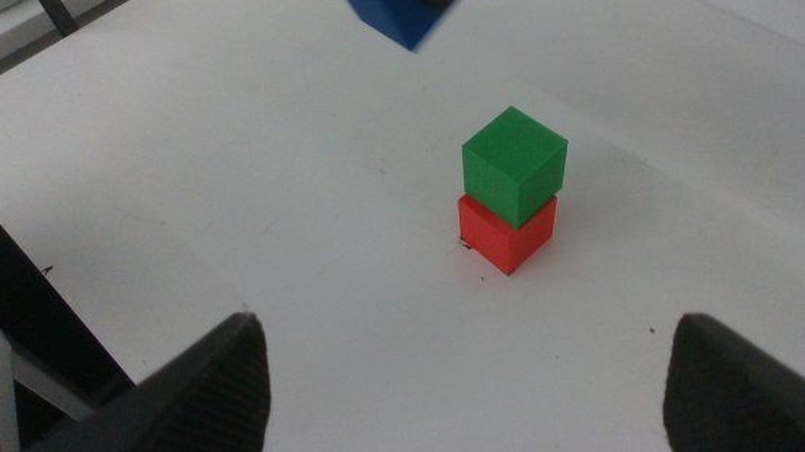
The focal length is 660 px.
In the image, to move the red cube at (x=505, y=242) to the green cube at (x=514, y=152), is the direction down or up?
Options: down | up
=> up
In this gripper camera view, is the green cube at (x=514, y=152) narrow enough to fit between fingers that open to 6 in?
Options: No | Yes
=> Yes
